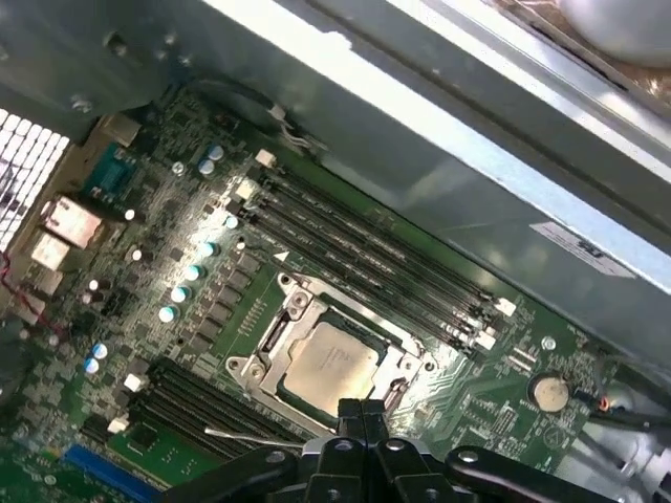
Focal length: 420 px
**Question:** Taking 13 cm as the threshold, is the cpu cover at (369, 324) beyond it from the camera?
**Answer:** Yes

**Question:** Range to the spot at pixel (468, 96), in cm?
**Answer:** 8.1 cm

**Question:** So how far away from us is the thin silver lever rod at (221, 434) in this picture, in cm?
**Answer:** 22.5 cm

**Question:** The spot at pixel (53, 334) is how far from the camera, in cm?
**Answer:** 21.8 cm

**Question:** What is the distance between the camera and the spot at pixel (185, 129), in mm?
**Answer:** 227 mm

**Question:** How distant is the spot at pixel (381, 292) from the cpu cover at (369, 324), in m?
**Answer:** 0.019 m

